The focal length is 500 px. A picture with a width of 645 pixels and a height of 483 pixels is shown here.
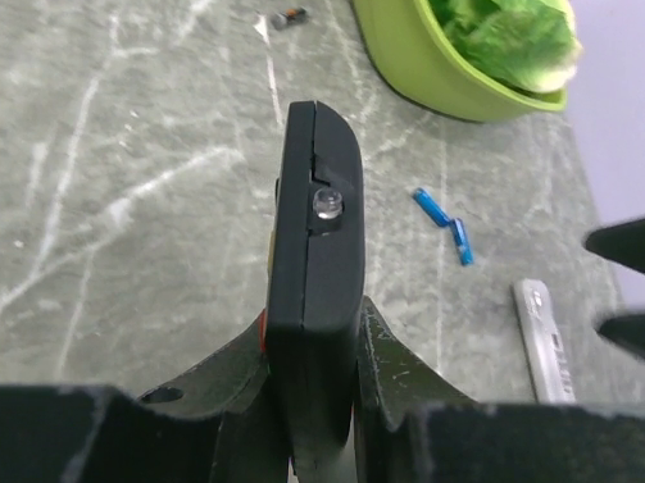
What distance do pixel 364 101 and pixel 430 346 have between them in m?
0.210

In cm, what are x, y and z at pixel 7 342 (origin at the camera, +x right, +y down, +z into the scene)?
(-12.9, 4.1, 20.9)

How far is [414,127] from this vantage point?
46.5cm

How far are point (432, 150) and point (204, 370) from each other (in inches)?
16.55

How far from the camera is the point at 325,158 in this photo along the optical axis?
8.2 centimetres

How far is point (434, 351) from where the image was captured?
1.266 ft

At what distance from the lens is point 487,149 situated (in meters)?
0.553

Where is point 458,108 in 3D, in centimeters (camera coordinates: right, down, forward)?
(13.1, -12.8, 47.7)

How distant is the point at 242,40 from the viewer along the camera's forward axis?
35.1 cm

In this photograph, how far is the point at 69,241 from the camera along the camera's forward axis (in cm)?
23.7

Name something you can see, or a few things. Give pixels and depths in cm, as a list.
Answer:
- remote control (314, 229): 7.5 cm
- green tray (402, 50): 41.2 cm
- white remote (545, 338): 46.9 cm
- worktop (95, 191): 25.2 cm

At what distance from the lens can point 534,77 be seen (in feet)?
1.407

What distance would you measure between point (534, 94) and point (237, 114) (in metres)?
0.303

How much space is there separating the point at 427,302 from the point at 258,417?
0.349m

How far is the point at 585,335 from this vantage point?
583mm

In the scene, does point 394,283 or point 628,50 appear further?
point 628,50

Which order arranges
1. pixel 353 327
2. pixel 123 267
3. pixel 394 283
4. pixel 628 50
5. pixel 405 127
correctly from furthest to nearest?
1. pixel 628 50
2. pixel 405 127
3. pixel 394 283
4. pixel 123 267
5. pixel 353 327

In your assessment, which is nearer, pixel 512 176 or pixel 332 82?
pixel 332 82
